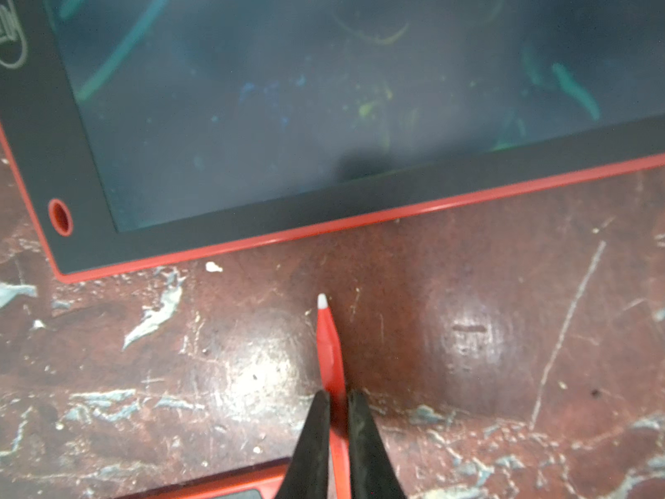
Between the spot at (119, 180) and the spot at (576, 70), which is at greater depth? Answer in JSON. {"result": "spot at (119, 180)"}
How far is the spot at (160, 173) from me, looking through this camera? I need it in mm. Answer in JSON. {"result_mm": 86}
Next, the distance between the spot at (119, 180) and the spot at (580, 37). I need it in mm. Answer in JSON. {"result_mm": 132}
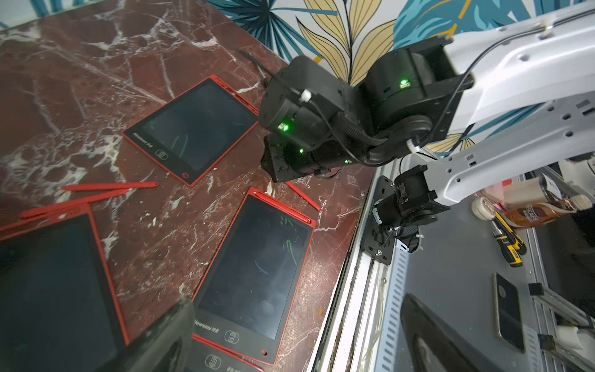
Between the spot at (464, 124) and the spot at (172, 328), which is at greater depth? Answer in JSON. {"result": "spot at (464, 124)"}
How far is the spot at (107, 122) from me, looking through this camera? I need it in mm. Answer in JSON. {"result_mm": 349}
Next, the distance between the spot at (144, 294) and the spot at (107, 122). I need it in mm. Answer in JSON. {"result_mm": 271}
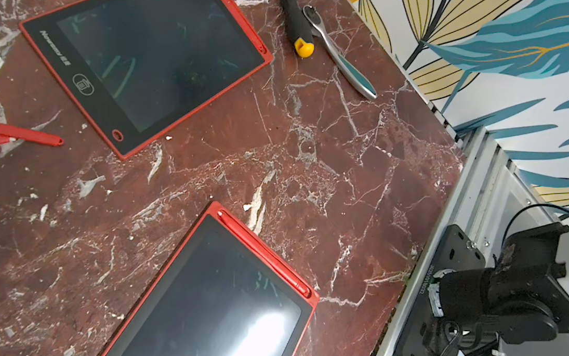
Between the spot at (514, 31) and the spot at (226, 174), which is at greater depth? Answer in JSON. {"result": "spot at (514, 31)"}
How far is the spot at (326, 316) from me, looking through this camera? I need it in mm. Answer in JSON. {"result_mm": 366}
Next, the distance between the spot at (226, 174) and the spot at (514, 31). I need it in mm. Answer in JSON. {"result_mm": 461}
